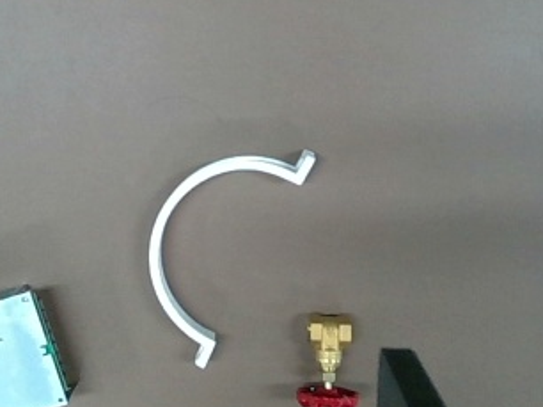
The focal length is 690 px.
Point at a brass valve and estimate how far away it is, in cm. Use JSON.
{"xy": [329, 331], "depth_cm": 56.3}
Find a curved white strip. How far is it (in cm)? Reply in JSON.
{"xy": [297, 171], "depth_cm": 55.8}
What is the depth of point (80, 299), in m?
0.588
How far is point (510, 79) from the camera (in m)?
0.572
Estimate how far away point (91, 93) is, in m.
0.577
